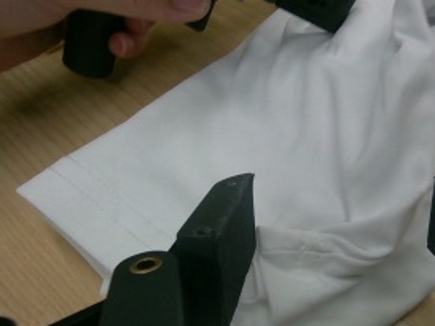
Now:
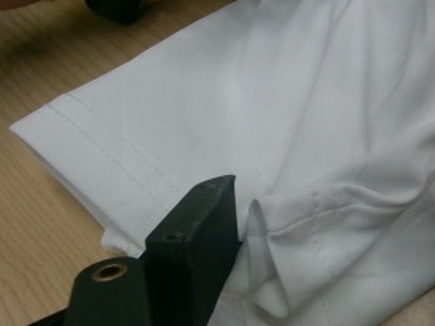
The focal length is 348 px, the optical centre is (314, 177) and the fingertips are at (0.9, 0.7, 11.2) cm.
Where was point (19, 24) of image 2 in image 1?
[20, 79]
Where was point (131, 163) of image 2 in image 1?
[126, 217]
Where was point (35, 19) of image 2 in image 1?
[35, 73]
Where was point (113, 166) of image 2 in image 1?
[111, 221]
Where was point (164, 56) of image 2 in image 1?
[156, 115]
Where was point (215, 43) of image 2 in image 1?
[201, 105]
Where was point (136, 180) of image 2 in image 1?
[133, 235]
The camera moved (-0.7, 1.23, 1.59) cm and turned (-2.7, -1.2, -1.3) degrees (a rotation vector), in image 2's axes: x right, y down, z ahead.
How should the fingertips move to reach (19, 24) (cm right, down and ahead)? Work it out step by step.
Match in image 1: (20, 79)
Lens distortion: small
Corrected for the turn = (20, 79) rotated by (2.7, 1.2, 1.3) degrees = (31, 56)
Shift in y = 56 - 24 = 32 px
Pixels from centre = 56 - 177 = -121 px
Depth = (focal length × move down - pixels from centre × move ahead) / shift = (348 × 1.23 - (-121) × 1.59) / 32 = (428.04 - (-192.39)) / 32 = 620.43 / 32 = 19.4 cm
Right of the camera ≈ -16.6 cm
Down from the camera ≈ -8.6 cm
From the fingertips = (right, down, depth) - fingertips = (-16.6, -8.6, 19.4) - (0.9, 0.7, 11.2) = (-17.5, -9.3, 8.2) cm
If I closed now, would that point be between the fingertips? no
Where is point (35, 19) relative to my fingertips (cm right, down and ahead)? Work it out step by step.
Match in image 1: (35, 73)
Lens distortion: small
Corrected for the turn = (35, 73) rotated by (2.7, 1.2, 1.3) degrees = (45, 50)
Shift in y = 50 - 19 = 31 px
Pixels from centre = 50 - 177 = -127 px
Depth = (focal length × move down - pixels from centre × move ahead) / shift = (348 × 1.23 - (-127) × 1.59) / 31 = (428.04 - (-201.93)) / 31 = 629.97 / 31 = 20.3 cm
Right of the camera ≈ -16.5 cm
Down from the camera ≈ -9.3 cm
From the fingertips = (right, down, depth) - fingertips = (-16.5, -9.3, 20.3) - (0.9, 0.7, 11.2) = (-17.4, -10.0, 9.1) cm
If I closed now, would that point be between the fingertips? no
